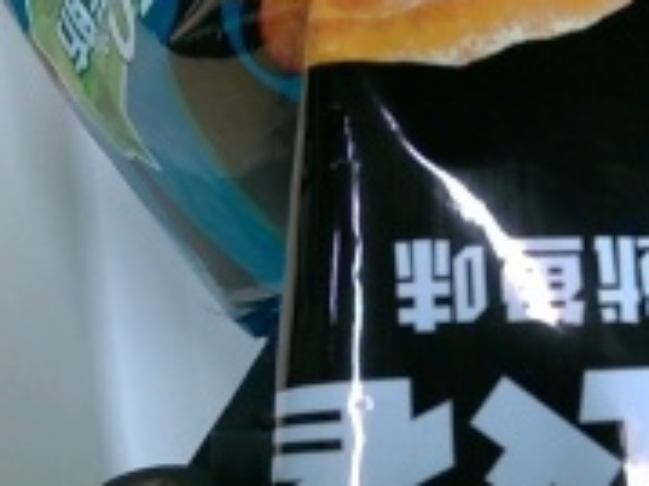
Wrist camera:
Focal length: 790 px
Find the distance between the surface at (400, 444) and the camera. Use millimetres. 63 millimetres.
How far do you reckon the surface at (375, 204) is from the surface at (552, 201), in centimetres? 1.5 centimetres.
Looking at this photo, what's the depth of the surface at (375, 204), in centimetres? 6.9 centimetres.
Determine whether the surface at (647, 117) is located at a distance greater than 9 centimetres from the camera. No.
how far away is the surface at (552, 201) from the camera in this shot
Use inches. 2.6 inches.
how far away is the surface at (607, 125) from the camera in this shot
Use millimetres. 68 millimetres.
